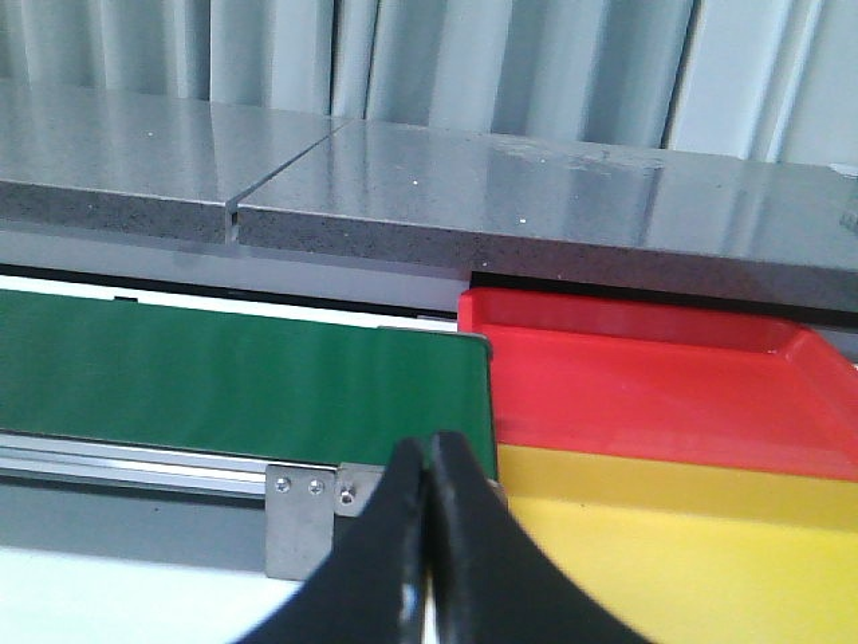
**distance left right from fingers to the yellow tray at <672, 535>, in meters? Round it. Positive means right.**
+0.14

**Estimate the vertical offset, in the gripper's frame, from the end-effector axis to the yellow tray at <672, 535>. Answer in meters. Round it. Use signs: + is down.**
+0.19

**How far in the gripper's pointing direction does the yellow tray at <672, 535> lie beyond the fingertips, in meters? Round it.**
0.22

